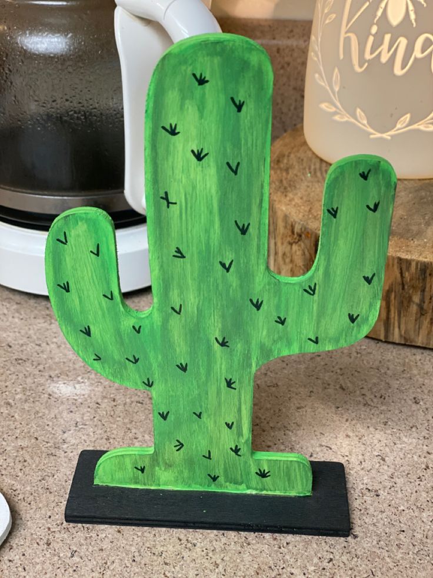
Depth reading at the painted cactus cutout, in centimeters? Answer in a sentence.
The estimated depth of the painted cactus cutout from the camera is 56.0 centimetres.
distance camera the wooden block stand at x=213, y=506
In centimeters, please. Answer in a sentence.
The wooden block stand at x=213, y=506 appears at a camera distance of 61.7 centimetres.
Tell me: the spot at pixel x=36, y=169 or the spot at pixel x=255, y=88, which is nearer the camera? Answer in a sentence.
Between the spot at pixel x=36, y=169 and the spot at pixel x=255, y=88, the one more in the foreground is the spot at pixel x=255, y=88.
